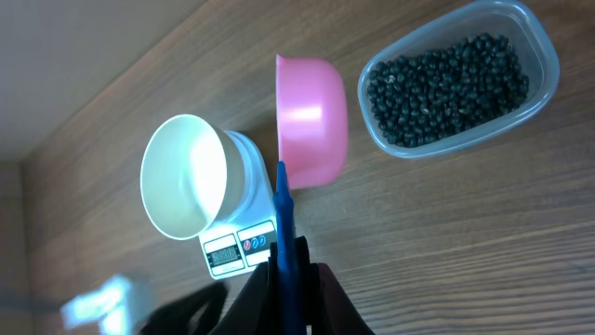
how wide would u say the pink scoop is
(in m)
0.03 m
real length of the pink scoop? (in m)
0.06 m
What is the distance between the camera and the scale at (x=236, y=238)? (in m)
0.45 m
